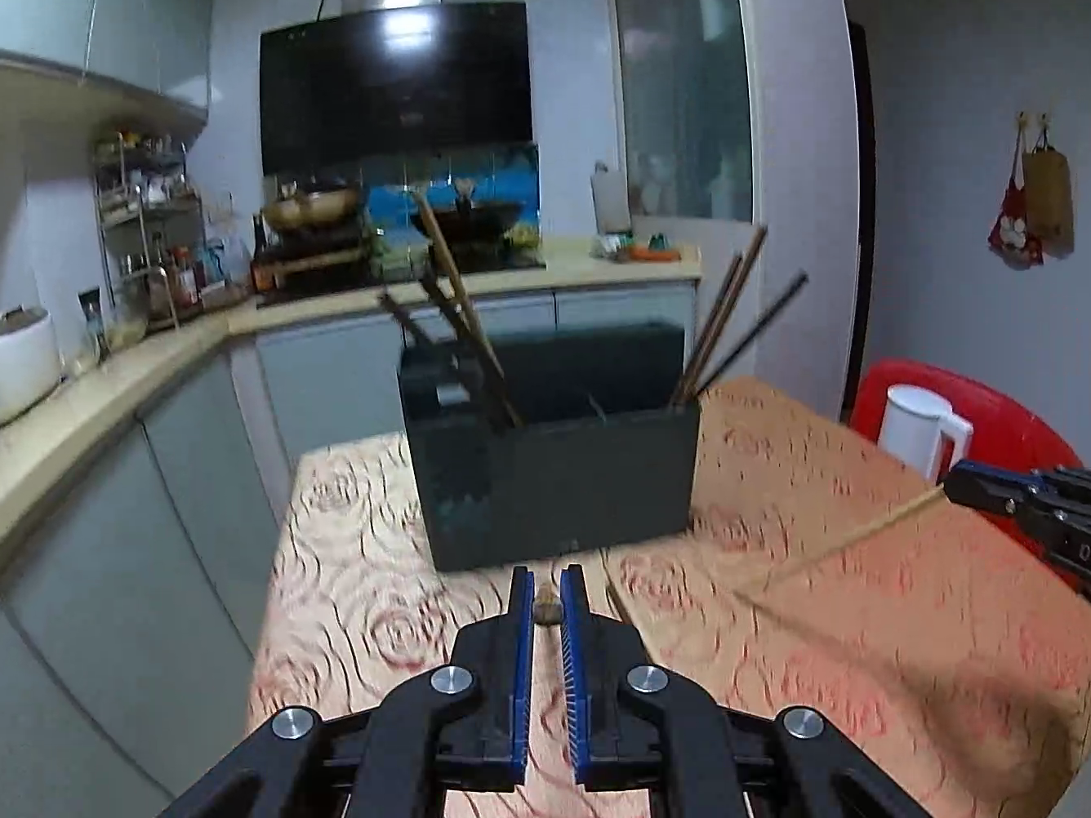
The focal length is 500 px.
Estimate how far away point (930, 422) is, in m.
0.659
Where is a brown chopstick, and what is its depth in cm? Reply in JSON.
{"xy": [774, 310], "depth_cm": 30.1}
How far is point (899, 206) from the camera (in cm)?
161.7
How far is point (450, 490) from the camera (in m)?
0.346
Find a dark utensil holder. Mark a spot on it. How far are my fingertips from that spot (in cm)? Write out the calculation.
Where the fingertips would meet: pixel (538, 591), depth ≈ 13.1 cm
Dark utensil holder: pixel (597, 469), depth ≈ 35.9 cm
Ahead = object depth - fingertip depth = 35.9 - 13.1 = 22.8 cm
Right of the fingertips ≈ 4.2 cm
Down from the fingertips ≈ -2.9 cm
Total distance = √(ahead² + right² + down²) = √(22.8² + 4.2² + (-2.9)²) = 23.4 cm
